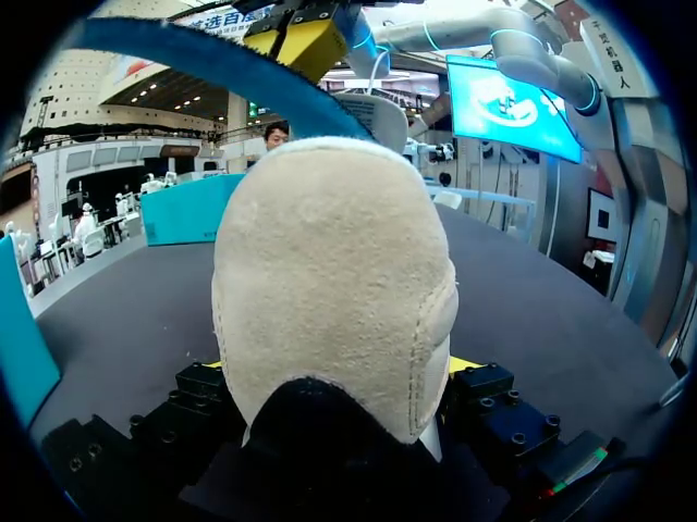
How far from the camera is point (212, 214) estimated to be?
1.354ft

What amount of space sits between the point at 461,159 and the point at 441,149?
2494 millimetres

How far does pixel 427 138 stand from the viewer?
539.0cm

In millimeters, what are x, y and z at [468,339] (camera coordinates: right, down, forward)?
(96, 57, 156)

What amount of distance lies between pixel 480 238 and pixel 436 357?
0.47 metres

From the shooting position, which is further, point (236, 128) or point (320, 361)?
point (236, 128)

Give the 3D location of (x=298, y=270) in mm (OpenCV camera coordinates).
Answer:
(-10, 1, 50)

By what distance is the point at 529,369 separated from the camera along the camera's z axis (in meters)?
0.11

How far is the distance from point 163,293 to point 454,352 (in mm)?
323

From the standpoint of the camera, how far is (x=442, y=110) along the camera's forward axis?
4.01m

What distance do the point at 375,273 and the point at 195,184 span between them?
495 mm

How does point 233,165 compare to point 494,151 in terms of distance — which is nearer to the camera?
point 494,151

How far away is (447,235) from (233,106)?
278.80 inches

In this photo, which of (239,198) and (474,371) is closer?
(239,198)

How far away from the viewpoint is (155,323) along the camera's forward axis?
16.7 centimetres

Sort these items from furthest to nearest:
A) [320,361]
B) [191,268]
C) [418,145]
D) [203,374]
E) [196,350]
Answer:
[418,145], [191,268], [196,350], [203,374], [320,361]

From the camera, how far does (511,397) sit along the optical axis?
2.13 inches

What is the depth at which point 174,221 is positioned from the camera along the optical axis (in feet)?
1.38

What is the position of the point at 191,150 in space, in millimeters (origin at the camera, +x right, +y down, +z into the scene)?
(-4753, -3561, 5211)

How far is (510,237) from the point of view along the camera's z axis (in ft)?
1.47

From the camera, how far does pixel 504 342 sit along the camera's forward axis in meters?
0.15

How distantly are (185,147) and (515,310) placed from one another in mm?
7883

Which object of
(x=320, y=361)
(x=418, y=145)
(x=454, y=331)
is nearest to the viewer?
(x=320, y=361)
